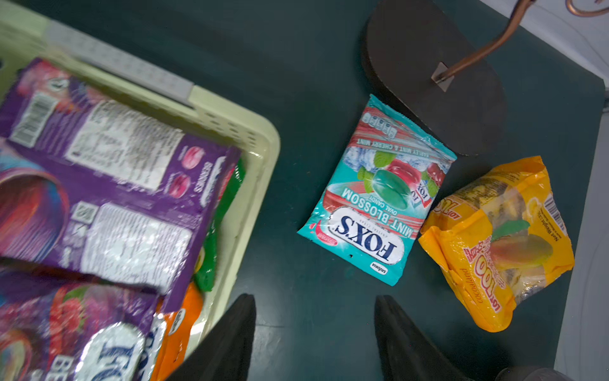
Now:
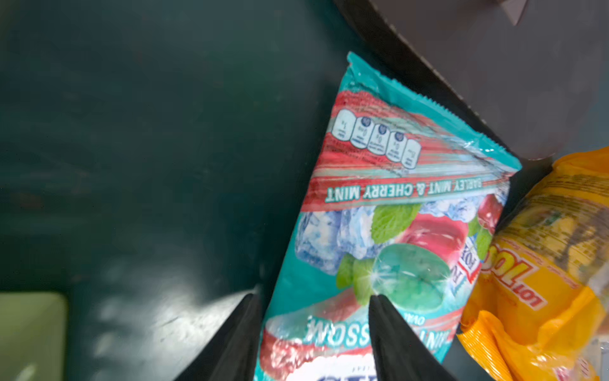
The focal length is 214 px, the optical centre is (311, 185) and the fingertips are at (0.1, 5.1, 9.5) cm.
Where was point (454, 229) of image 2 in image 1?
[412, 171]
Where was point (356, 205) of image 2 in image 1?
[368, 148]
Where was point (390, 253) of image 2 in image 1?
[381, 173]
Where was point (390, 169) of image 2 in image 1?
[383, 136]
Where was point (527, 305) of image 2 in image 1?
[452, 218]
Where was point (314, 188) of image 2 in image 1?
[353, 138]
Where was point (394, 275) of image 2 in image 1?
[382, 184]
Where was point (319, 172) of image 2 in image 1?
[356, 133]
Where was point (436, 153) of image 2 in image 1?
[404, 135]
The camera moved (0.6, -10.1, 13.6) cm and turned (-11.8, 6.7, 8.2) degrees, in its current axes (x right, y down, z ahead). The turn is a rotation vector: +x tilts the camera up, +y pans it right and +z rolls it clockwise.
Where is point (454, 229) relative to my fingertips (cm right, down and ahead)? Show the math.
In image 1: (412, 171)
Lens distortion: small
Without the rotation = (412, 171) rotated by (11.8, -6.7, -8.2) degrees = (380, 115)
Parallax in y = 115 - 229 = -114 px
Pixels from centre = 115 - 185 = -70 px
Depth = (focal length × move down - pixels from centre × move ahead) / parallax = (214 × (-10.1) - (-70) × 13.6) / (-114) = (-2161.4 - (-952)) / (-114) = -1209.4 / (-114) = 10.6 cm
Right of the camera = (x - centre x) × depth / focal length = (454 - 311) × 10.6 / 214 = 7.1 cm
Down from the camera = (y - centre y) × depth / focal length = (229 - 185) × 10.6 / 214 = 2.2 cm
From the fingertips = (right, down, depth) - fingertips = (7.1, 2.2, 10.6) - (0.1, 5.1, 9.5) = (7.0, -2.9, 1.1) cm
Would closing now pinch that exact spot? no
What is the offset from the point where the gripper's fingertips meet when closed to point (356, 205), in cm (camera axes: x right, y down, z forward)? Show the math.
In image 1: (368, 148)
Lens distortion: small
Without the rotation = (368, 148) rotated by (11.8, -6.7, -8.2) degrees = (335, 95)
Parallax in y = 95 - 205 = -110 px
Pixels from centre = 95 - 185 = -90 px
Depth = (focal length × move down - pixels from centre × move ahead) / parallax = (214 × (-10.1) - (-90) × 13.6) / (-110) = (-2161.4 - (-1224)) / (-110) = -937.4 / (-110) = 8.5 cm
Right of the camera = (x - centre x) × depth / focal length = (356 - 311) × 8.5 / 214 = 1.8 cm
Down from the camera = (y - centre y) × depth / focal length = (205 - 185) × 8.5 / 214 = 0.8 cm
From the fingertips = (right, down, depth) - fingertips = (1.8, 0.8, 8.5) - (0.1, 5.1, 9.5) = (1.7, -4.3, -1.0) cm
Would closing now pinch that exact spot? no
